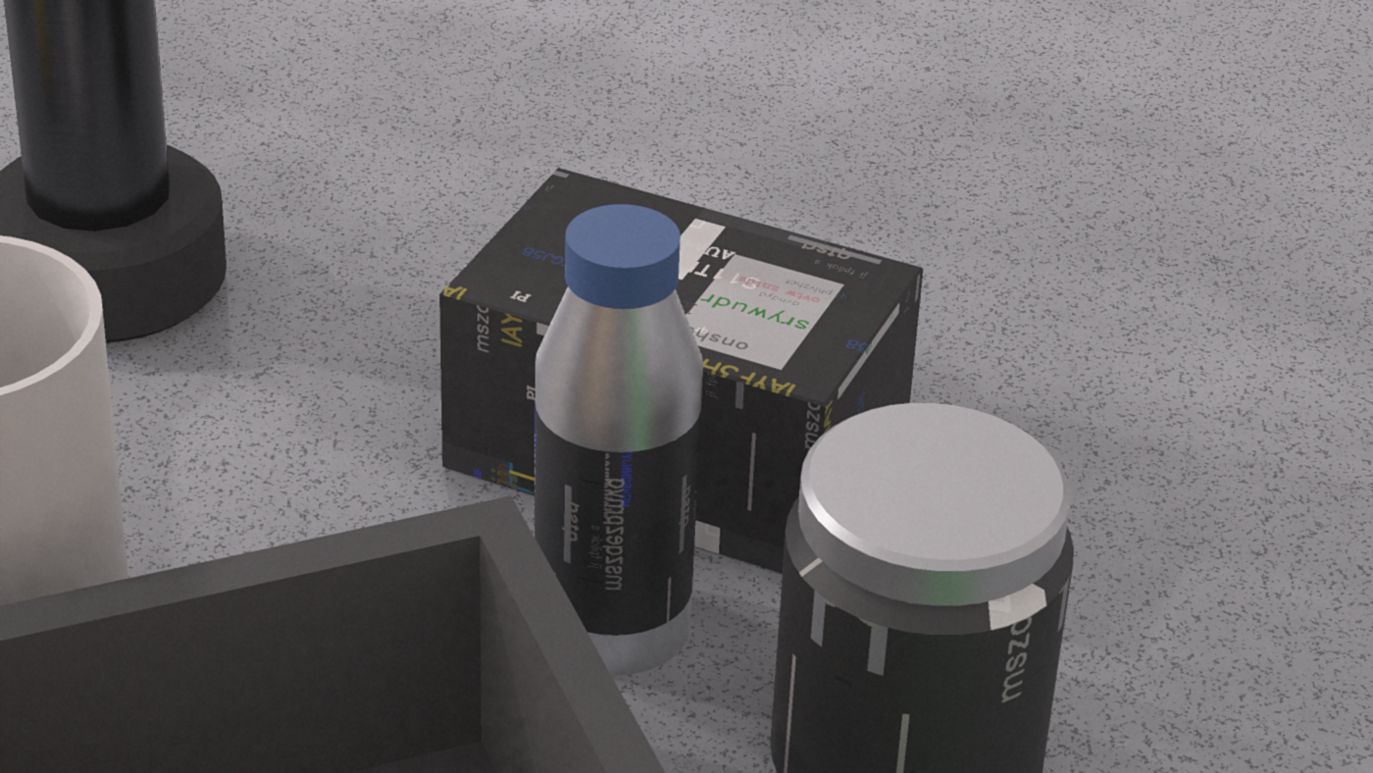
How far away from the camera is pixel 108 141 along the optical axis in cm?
92.2

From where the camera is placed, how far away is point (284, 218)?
1013mm

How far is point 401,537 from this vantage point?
75.8 cm

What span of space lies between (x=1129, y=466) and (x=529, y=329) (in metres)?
0.197

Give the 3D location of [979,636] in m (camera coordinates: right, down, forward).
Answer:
(0.072, 0.062, 0.730)

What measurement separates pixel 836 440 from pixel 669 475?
58 mm

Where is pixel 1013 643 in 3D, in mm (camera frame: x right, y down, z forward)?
(82, 64, 737)

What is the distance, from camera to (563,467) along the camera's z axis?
2.600 ft

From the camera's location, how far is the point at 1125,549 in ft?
2.899

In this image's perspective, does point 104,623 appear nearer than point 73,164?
Yes

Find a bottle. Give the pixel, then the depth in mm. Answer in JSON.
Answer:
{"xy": [621, 438], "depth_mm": 780}

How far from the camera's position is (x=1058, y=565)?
74.7cm

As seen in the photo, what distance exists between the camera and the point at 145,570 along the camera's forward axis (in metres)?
0.859

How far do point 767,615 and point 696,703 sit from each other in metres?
0.044

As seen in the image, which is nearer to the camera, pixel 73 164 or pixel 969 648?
pixel 969 648

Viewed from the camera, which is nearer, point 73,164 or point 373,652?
point 373,652

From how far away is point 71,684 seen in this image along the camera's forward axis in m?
0.737

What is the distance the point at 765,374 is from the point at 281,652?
0.166 m
